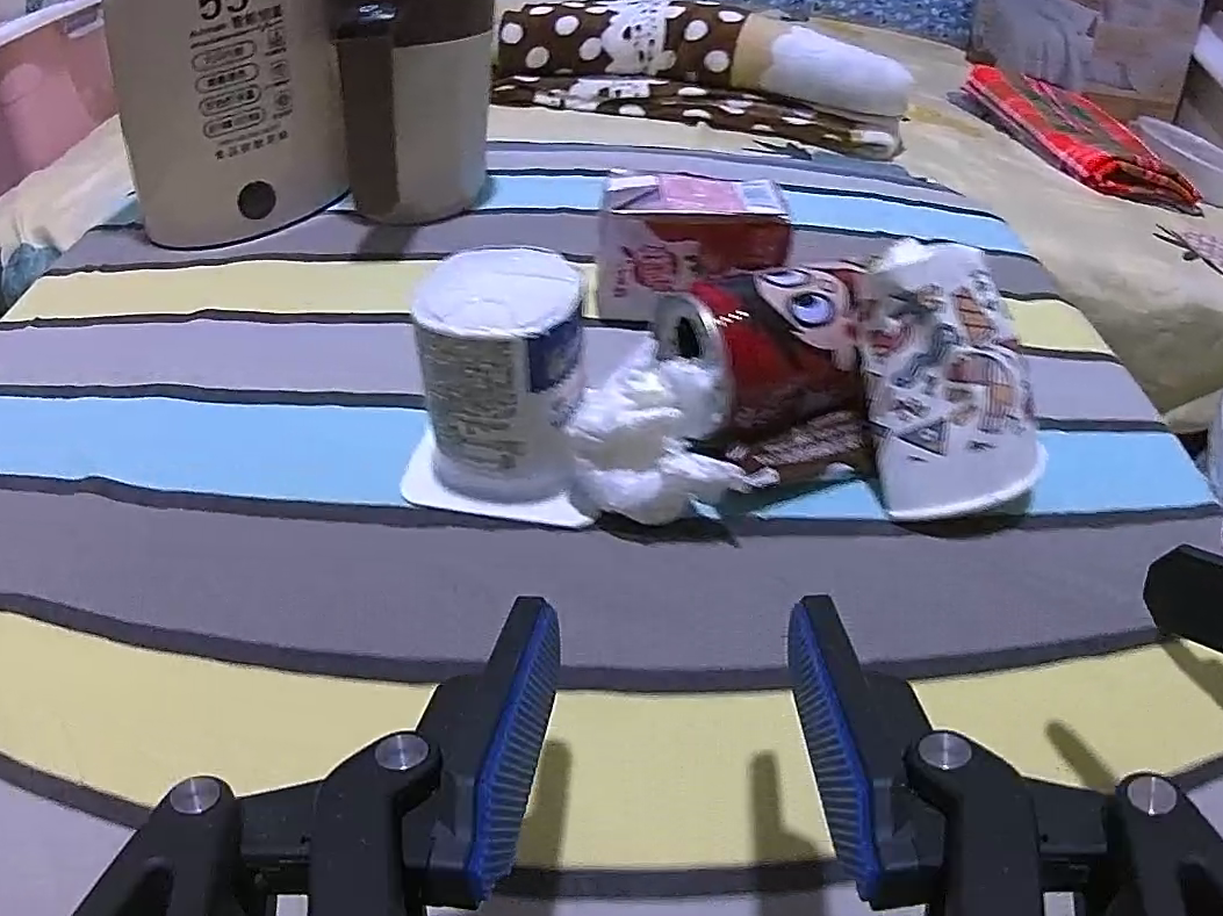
Prompt: Pick the nearer of the cream warmer and the bowl. Format: JSON
Response: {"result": "cream warmer"}

Prompt: Which sits in front relative to the camera, the spotted pillow or the red can? Format: JSON
Response: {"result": "red can"}

Prompt: What's the depth to the pink carton (meters)? Format: JSON
Response: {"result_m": 0.26}

Prompt: How far back from the lens is the brown-banded mug (meters)? Format: JSON
Response: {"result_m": 0.27}

Prompt: Is it the brown wrapper or the crumpled tissue that's farther from the camera? Format: JSON
Response: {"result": "brown wrapper"}

Prompt: Of the two, the patterned paper cup and the upturned white yoghurt pot, which is closest to the camera? Format: JSON
Response: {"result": "upturned white yoghurt pot"}

